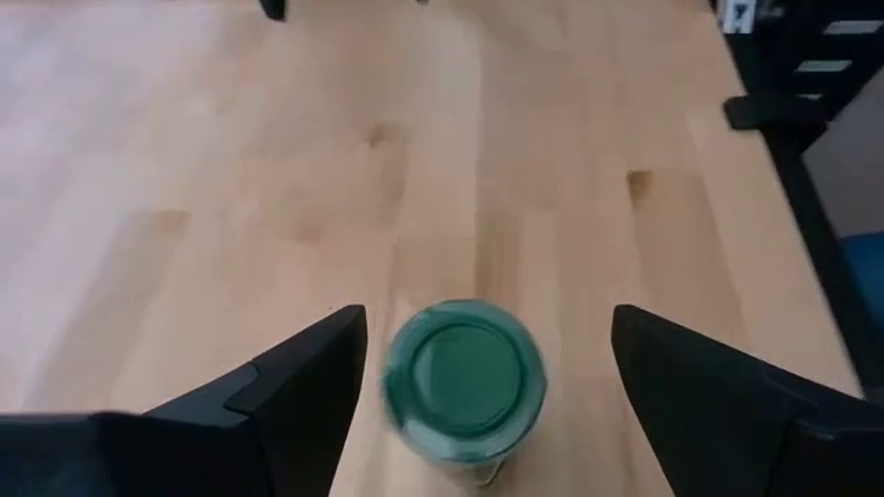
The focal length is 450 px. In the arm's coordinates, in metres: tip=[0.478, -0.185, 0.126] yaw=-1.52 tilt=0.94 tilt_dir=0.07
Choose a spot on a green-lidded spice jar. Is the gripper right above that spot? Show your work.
Green-lidded spice jar: at (463, 376)
Going straight down, the gripper lands at: (485, 354)
Error right in the image ≈ -0.006 m
Error up in the image ≈ -0.006 m
Image right, in the arm's axes = (cos(yaw), sin(yaw)) = (cos(-1.52), sin(-1.52)) = (0.051, -0.999)
Image up, in the arm's axes = (-sin(yaw), cos(yaw)) = (0.999, 0.051)
Move = error right × image right + error up × image up = -0.006 × (0.051, -0.999) + (-0.006) × (0.999, 0.051) = (-0.006, 0.006) m
Target = tip + move = (0.478, -0.185) + (-0.006, 0.006) = (0.472, -0.179) m
Length of the move = √((-0.006)² + 0.006²) = 0.008 m
Lined up (within 0.02 m)? 0.008 < 0.02, so yes
